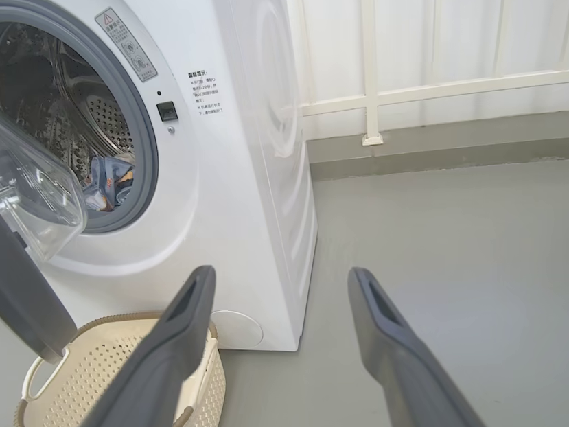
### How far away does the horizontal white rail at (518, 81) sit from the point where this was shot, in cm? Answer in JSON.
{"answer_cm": 99.0}

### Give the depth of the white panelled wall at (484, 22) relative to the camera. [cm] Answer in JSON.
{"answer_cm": 94.3}

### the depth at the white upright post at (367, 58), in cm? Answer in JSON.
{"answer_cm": 96.7}

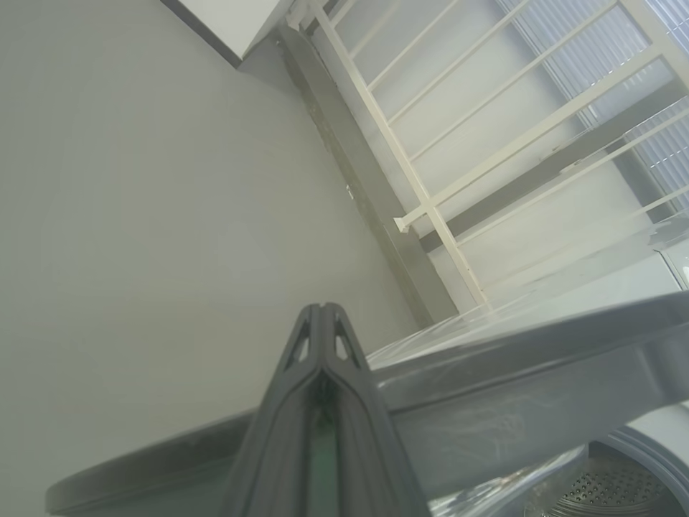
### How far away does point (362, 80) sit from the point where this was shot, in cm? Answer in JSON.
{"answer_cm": 125.5}

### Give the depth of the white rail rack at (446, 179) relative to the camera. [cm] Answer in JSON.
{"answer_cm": 116.1}

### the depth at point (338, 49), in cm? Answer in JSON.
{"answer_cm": 129.0}

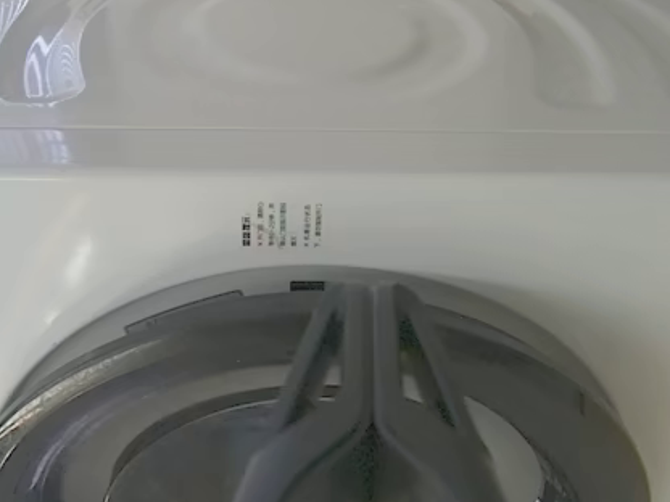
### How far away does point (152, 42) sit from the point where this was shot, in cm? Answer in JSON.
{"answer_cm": 54.3}

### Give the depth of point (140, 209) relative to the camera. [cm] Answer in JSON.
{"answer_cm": 43.1}

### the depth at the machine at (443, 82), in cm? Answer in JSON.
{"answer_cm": 50.0}

